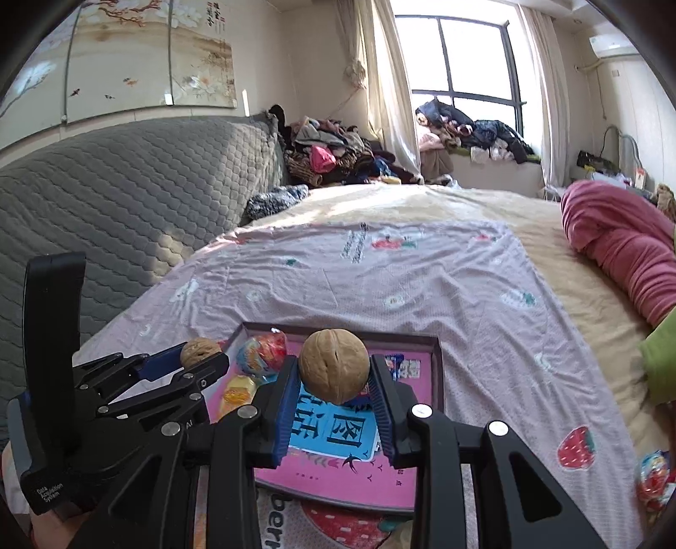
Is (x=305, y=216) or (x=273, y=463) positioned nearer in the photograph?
(x=273, y=463)

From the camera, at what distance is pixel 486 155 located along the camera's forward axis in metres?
1.964

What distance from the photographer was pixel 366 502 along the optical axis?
18.7 cm

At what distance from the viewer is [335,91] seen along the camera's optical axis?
1.941 m

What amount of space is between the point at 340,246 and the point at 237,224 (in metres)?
0.667

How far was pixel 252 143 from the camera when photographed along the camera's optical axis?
1.211 m

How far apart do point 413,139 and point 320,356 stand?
2.455m

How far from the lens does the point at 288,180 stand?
155.7 cm

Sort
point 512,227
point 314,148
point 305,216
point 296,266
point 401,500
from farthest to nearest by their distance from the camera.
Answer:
point 314,148, point 305,216, point 512,227, point 296,266, point 401,500

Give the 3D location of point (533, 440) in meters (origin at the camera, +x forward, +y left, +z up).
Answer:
(0.191, -0.222, -0.163)

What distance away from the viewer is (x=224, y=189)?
1.017 meters

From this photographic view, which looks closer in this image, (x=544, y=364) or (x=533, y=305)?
(x=544, y=364)

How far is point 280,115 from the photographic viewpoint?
5.249 feet

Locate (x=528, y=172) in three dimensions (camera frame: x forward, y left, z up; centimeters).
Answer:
(188.1, -197.7, 125.2)

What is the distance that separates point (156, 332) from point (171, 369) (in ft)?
1.179

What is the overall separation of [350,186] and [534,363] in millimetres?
1413

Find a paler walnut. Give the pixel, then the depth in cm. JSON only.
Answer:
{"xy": [334, 365], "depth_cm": 10.6}

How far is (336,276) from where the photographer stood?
20.69 inches

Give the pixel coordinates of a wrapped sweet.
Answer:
(653, 475)
